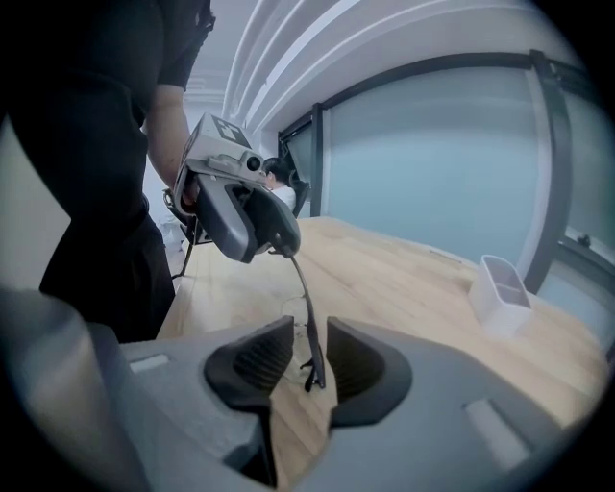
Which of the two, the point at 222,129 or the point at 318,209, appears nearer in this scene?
the point at 222,129

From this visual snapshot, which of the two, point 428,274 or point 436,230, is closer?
point 428,274

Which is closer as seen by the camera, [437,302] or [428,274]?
[437,302]

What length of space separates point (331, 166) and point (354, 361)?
1.504 metres

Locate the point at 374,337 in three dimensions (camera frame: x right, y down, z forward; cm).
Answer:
(3.8, 5.3, 7.2)

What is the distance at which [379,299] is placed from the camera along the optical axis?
0.766 feet

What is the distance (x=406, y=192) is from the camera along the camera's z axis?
31.07 inches

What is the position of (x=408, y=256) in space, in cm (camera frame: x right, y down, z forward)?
(30.8, 3.1, 39.5)

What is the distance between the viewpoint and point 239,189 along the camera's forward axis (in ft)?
0.468

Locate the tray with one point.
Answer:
(503, 287)

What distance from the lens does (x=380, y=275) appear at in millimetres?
305

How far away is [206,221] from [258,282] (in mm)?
198

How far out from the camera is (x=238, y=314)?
198 millimetres

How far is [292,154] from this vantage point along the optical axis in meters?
1.912

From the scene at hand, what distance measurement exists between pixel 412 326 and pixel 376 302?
0.071m

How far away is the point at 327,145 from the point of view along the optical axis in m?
1.260

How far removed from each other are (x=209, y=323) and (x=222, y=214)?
0.179 meters

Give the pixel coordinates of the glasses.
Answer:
(312, 327)

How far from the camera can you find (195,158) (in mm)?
114
